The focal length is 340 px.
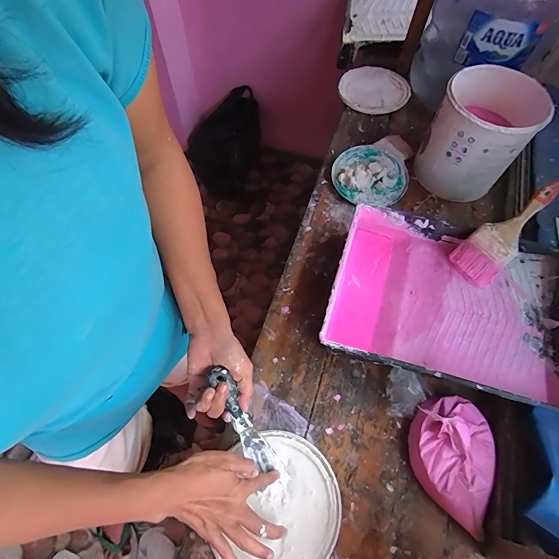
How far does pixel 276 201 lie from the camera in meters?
1.623

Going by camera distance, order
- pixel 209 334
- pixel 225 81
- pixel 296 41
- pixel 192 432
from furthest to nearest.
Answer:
1. pixel 225 81
2. pixel 296 41
3. pixel 192 432
4. pixel 209 334

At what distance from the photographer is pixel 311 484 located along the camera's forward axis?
0.479 metres

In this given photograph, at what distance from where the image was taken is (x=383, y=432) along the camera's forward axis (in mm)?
519

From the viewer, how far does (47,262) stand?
0.191 m

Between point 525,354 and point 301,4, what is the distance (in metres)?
1.380

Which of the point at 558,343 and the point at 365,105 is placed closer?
the point at 558,343

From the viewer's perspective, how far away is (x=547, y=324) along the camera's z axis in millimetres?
534

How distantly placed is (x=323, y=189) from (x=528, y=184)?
0.415m

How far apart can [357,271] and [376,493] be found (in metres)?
0.350

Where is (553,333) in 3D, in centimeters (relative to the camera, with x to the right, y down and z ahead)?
(41.7, 8.1, 52.0)

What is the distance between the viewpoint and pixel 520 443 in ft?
1.528

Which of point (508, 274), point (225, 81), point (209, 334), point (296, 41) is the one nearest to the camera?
point (209, 334)

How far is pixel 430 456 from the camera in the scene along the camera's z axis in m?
0.478

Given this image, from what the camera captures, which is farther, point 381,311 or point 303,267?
point 303,267

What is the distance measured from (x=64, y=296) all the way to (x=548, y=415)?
1.943ft

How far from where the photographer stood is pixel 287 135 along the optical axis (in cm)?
159.1

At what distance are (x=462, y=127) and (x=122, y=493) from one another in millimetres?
721

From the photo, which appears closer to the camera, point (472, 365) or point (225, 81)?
point (472, 365)

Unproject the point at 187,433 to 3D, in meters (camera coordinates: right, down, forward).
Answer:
(-0.292, 0.491, 1.092)

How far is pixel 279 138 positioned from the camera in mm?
1631

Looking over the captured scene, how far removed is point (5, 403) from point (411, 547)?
0.508m

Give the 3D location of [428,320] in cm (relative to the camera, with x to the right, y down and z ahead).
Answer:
(24.3, 6.7, 56.1)
